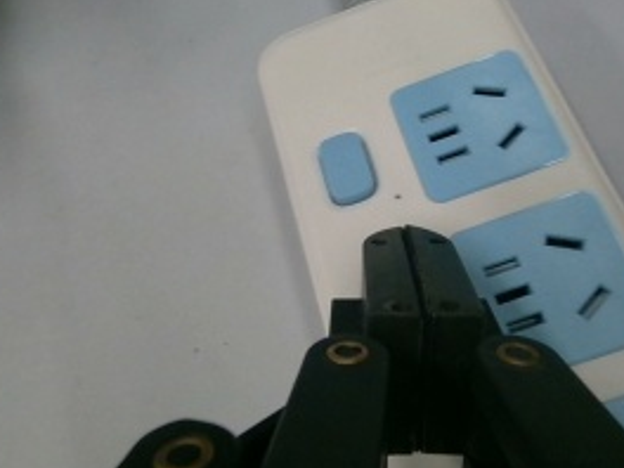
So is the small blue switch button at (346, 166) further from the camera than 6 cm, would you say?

yes

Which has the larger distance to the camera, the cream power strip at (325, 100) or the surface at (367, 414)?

cream power strip at (325, 100)

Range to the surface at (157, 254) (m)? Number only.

0.166

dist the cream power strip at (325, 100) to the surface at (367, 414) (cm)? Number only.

9.4

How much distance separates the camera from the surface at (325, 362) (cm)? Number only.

6.8

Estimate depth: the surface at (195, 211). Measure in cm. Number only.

16.7

